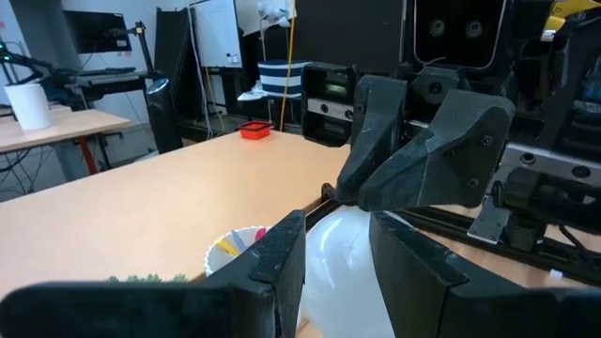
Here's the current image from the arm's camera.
(1) Report the depth value at the spot at pixel (x=362, y=176).
Solution: The spot at pixel (x=362, y=176) sits about 0.13 m away.
(2) Report the depth value at the spot at pixel (x=580, y=177).
Solution: The spot at pixel (x=580, y=177) sits about 0.14 m away.
(3) Report the depth value at the spot at pixel (x=54, y=265).
Solution: The spot at pixel (x=54, y=265) sits about 0.59 m away.
(4) Report the depth value at the spot at pixel (x=421, y=148).
Solution: The spot at pixel (x=421, y=148) sits about 0.14 m away.
(5) Report the depth value at the spot at pixel (x=247, y=145).
Solution: The spot at pixel (x=247, y=145) sits about 1.30 m away.
